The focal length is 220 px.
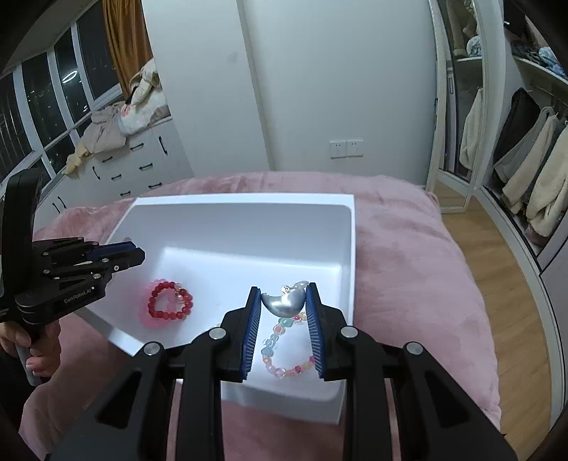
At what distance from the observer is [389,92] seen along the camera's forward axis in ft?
2.464

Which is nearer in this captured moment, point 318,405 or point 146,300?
point 318,405

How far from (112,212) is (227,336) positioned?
0.591 meters

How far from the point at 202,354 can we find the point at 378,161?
1190mm

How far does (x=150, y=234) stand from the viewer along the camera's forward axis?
289 millimetres

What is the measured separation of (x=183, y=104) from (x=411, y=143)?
1106 millimetres

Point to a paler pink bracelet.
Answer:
[159,315]

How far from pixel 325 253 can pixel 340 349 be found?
0.177 metres

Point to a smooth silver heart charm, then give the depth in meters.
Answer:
(284, 305), 0.116 meters

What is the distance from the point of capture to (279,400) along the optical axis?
9.6 cm

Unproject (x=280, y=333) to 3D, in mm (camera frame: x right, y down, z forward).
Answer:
(-4, 104, 216)

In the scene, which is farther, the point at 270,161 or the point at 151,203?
the point at 270,161

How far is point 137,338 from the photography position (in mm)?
219

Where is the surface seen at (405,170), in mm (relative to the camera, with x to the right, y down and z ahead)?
(681, -366, 1051)

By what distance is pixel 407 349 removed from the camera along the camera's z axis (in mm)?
60

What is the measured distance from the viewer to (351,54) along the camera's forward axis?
0.646 metres

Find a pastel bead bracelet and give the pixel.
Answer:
[280,355]

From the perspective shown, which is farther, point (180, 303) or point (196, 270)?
point (196, 270)

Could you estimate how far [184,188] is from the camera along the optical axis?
1.386 feet

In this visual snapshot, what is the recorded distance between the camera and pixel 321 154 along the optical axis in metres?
1.031
